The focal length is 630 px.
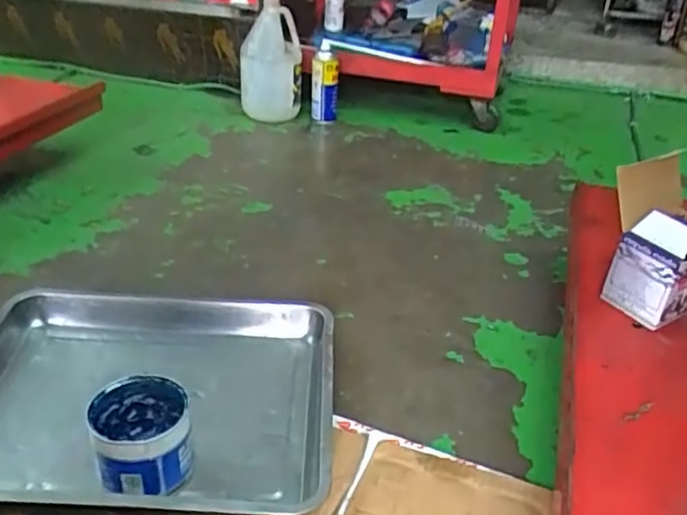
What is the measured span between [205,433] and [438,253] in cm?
56.2

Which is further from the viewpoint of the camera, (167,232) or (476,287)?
(167,232)

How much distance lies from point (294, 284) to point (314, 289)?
3.7 centimetres

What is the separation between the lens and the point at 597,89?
6.042ft

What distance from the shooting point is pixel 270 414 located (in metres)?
0.752

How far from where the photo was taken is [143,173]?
52.96 inches

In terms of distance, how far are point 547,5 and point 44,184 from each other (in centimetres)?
193.4

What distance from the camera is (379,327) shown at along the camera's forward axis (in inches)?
37.08

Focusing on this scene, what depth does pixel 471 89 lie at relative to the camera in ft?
5.009

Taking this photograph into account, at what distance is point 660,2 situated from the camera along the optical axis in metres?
1.901

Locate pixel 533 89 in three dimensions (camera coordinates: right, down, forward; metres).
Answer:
(0.561, -0.497, 1.871)

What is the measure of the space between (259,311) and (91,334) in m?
0.234

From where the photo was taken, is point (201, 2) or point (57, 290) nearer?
point (57, 290)

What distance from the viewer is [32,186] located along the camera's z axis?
1264 millimetres

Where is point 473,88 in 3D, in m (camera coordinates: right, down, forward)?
(0.313, -0.406, 1.521)

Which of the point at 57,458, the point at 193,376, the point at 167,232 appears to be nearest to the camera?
the point at 57,458

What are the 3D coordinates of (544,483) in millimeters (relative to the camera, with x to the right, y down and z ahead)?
(226, 254, 696)

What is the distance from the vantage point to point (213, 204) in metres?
1.232

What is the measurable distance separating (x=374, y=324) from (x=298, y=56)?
2.795 ft

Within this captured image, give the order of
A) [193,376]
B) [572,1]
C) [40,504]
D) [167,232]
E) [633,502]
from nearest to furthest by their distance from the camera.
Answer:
1. [633,502]
2. [40,504]
3. [193,376]
4. [167,232]
5. [572,1]

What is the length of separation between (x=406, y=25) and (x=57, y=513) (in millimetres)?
1534

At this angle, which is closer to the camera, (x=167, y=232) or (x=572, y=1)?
(x=167, y=232)

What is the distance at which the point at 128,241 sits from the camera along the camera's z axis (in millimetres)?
1105
